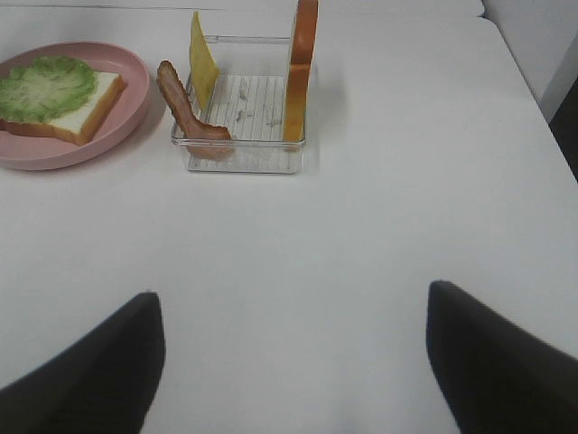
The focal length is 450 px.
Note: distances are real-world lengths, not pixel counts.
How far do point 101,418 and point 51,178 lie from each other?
0.446 m

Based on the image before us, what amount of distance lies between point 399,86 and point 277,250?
28.6 cm

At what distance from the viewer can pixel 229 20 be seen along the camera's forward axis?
2.189 ft

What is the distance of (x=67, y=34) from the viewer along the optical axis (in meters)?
0.638

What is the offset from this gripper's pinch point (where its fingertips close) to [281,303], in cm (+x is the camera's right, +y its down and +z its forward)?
(-0.7, 5.5, 26.0)

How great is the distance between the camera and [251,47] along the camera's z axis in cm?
56.0

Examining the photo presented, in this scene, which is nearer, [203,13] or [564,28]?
[564,28]

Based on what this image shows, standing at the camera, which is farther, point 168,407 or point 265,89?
point 265,89

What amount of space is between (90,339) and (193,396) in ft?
0.886

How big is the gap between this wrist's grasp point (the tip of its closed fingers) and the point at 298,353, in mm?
249

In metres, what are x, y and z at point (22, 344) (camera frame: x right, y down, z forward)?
(-0.210, 0.113, 0.359)

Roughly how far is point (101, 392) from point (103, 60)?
1.887 feet

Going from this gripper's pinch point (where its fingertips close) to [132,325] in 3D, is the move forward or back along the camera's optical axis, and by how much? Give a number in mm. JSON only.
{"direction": "back", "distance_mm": 23}

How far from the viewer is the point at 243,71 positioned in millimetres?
585

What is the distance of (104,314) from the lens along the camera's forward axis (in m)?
0.375

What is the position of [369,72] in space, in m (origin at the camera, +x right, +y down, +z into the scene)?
(0.105, -0.166, 0.587)

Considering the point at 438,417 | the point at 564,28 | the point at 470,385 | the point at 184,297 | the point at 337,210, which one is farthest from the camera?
the point at 564,28

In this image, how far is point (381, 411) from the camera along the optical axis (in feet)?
1.071

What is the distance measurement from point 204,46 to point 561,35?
1.329 feet

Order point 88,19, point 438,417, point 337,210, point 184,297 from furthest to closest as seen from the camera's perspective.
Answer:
point 88,19
point 337,210
point 184,297
point 438,417

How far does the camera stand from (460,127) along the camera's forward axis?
1.711 ft

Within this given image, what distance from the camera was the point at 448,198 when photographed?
1.492 ft

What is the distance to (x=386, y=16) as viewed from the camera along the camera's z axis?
0.672 metres

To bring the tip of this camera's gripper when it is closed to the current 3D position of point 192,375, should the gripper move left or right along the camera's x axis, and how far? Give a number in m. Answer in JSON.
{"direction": "left", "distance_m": 0.073}

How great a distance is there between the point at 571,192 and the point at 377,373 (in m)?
0.284

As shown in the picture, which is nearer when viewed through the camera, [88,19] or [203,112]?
[203,112]

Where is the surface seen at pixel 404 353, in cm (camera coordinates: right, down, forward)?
(9.0, 11.9, 35.4)
